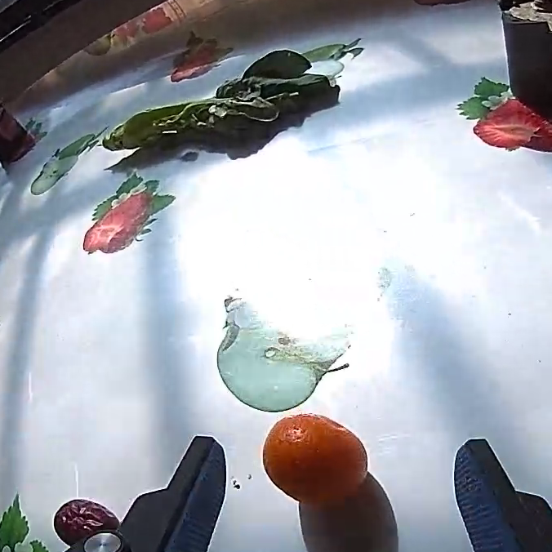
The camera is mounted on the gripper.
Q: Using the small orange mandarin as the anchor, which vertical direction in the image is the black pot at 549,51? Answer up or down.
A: up
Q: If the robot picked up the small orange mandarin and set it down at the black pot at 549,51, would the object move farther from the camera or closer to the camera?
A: farther
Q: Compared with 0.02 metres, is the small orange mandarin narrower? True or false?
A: false
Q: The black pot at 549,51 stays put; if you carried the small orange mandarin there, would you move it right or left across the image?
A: right
